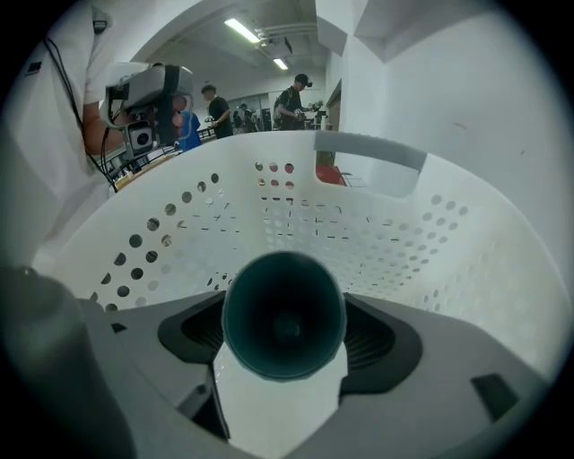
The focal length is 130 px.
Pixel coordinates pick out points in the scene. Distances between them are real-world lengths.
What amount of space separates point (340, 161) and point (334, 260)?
0.868 metres

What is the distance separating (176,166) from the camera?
8.2 cm

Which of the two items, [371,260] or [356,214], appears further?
[371,260]

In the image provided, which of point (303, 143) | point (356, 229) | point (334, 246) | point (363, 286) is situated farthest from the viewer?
point (363, 286)

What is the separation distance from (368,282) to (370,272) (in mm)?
22

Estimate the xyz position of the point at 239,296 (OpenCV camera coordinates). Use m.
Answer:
(-0.031, 0.044, 0.082)

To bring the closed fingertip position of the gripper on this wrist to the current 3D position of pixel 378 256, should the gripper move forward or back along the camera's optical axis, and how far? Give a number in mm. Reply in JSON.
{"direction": "forward", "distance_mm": 24}

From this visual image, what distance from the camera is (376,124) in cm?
58.2

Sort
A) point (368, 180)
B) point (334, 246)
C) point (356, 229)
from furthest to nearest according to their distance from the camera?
point (368, 180)
point (334, 246)
point (356, 229)

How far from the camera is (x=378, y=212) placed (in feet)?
0.340

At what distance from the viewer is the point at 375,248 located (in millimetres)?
126

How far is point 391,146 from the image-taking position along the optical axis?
72mm

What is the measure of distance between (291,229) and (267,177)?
64 mm

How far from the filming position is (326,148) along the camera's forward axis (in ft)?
0.298

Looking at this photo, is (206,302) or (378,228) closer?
(206,302)

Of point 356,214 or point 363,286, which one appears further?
point 363,286

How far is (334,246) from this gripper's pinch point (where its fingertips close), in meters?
0.080

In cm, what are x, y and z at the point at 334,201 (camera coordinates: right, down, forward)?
(4.4, -2.5, 11.5)

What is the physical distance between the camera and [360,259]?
0.466 feet

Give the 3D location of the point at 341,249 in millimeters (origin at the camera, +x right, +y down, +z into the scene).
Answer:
(62, 23, 145)

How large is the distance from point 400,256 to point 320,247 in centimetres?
9.0

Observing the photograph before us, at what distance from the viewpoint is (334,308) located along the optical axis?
7.5 centimetres

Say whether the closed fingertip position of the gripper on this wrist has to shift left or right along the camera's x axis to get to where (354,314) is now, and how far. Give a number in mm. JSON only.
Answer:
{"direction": "right", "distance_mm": 45}

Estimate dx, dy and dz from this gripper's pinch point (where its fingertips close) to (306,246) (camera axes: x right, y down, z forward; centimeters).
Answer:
(3.2, -3.2, 5.8)

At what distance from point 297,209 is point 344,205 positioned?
0.046 metres

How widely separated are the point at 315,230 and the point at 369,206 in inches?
2.37

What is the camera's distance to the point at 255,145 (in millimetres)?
111
